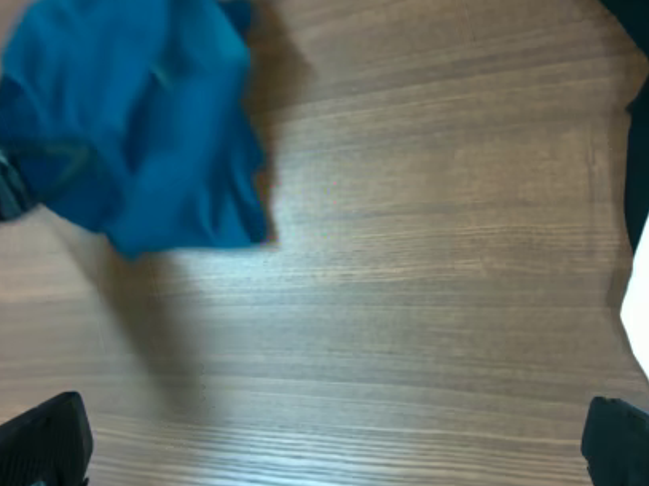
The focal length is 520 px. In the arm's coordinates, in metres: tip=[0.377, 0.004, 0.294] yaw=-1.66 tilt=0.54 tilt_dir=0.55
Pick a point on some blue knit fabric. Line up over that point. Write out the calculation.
Blue knit fabric: at (123, 59)
Spot straight below the gripper: (490, 279)
Offset right in the image ≈ -0.278 m
Offset up in the image ≈ 0.171 m
Image right, in the arm's axes = (cos(yaw), sin(yaw)) = (cos(-1.66), sin(-1.66)) = (-0.089, -0.996)
Image up, in the arm's axes = (-sin(yaw), cos(yaw)) = (0.996, -0.089)
Move = offset right · image right + offset up · image up = -0.278 · (-0.089, -0.996) + 0.171 · (0.996, -0.089) = (0.195, 0.262) m
Goal = tip + move = (0.377, 0.004) + (0.195, 0.262) = (0.572, 0.266) m
Length of the move = √(0.195² + 0.262²) = 0.327 m
Lined up before moving (within 0.02 m)? 0.327 ≥ 0.02, so no
